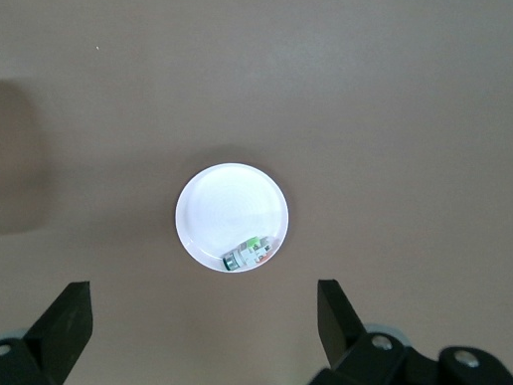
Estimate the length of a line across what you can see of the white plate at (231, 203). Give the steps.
Physical size: about 18.5 cm
Edge pixels: (175, 217), (287, 217)
Apparent size = 287 - 175 = 112 px
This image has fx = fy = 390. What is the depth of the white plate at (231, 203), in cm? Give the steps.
Depth = focal length * physical size / apparent size = 390 * 18.5 / 112 = 64.4 cm
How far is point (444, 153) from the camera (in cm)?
62.5
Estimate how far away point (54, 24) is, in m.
0.610
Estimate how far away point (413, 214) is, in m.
0.639
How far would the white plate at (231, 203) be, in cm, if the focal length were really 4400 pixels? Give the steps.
Depth = focal length * physical size / apparent size = 4400 * 18.5 / 112 = 726.8 cm
